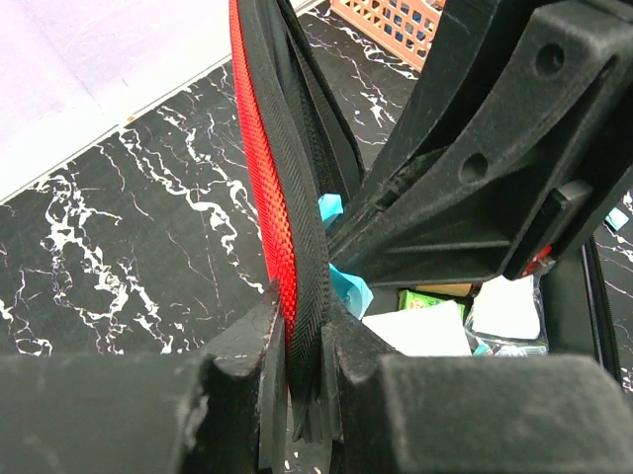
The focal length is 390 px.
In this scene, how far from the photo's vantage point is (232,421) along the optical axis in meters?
0.05

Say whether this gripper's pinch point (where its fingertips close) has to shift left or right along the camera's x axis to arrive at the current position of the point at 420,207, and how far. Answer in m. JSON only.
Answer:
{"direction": "right", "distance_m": 0.038}

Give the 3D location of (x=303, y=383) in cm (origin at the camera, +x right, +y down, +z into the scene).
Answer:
(-0.2, 3.9, 10.4)

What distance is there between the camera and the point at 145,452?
0.096 ft

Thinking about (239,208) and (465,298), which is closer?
(465,298)

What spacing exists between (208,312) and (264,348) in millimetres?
345

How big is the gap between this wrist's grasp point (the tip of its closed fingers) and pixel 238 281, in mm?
285

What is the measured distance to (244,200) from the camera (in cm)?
46.3

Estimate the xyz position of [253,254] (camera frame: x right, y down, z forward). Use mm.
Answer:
(-62, 17, 436)

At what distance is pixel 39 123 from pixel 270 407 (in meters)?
0.54

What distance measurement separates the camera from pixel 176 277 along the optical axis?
0.43 metres

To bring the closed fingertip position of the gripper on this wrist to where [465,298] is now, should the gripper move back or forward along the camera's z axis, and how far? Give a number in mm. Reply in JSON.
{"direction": "forward", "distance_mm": 234}

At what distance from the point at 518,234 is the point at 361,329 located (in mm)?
76

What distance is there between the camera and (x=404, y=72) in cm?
53.6

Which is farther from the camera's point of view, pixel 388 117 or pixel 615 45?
pixel 388 117

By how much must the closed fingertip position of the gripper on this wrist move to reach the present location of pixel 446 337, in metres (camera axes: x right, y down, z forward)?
(0.124, 0.068, 0.195)

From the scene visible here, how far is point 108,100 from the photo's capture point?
506mm

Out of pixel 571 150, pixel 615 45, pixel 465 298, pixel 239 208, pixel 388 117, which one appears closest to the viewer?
pixel 615 45

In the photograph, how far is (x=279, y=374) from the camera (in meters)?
0.10

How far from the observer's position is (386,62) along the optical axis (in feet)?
1.79

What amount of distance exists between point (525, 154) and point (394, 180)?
0.04 metres

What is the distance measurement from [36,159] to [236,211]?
27.2 cm

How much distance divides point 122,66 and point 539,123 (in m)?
0.53

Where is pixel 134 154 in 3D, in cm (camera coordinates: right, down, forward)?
(-22.6, -10.9, 49.6)

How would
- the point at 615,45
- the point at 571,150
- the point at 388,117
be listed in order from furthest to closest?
1. the point at 388,117
2. the point at 571,150
3. the point at 615,45

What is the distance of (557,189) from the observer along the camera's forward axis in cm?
12.1

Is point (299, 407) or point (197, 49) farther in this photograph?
point (197, 49)
